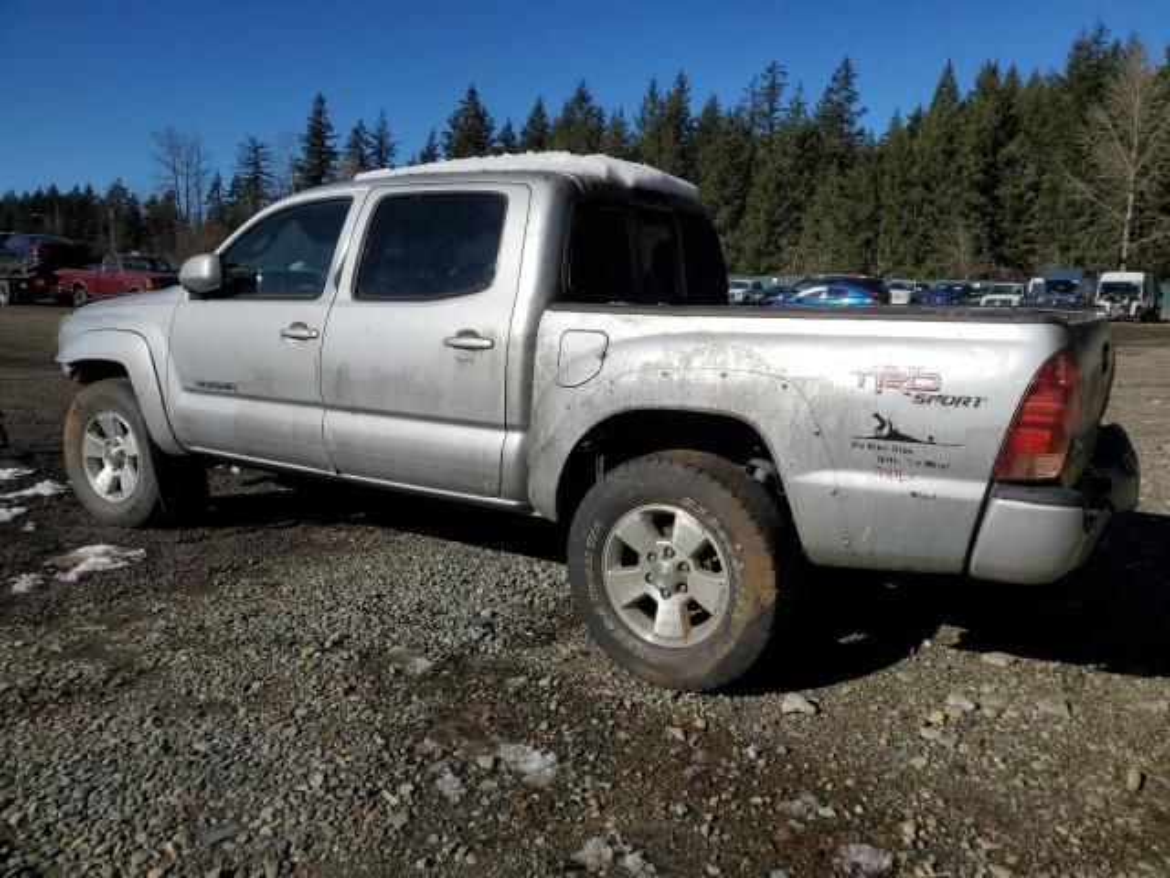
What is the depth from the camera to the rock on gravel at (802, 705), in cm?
333.8
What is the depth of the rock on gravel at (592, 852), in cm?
248.0
